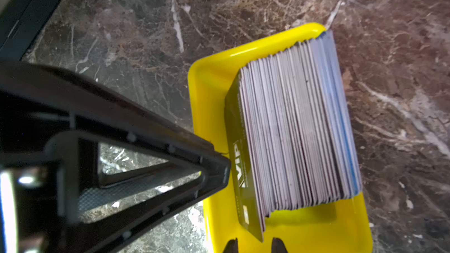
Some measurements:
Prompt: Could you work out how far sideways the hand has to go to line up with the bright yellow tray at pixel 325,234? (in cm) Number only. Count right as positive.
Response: 4.9

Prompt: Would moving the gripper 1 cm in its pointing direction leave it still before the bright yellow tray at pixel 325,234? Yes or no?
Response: Yes.

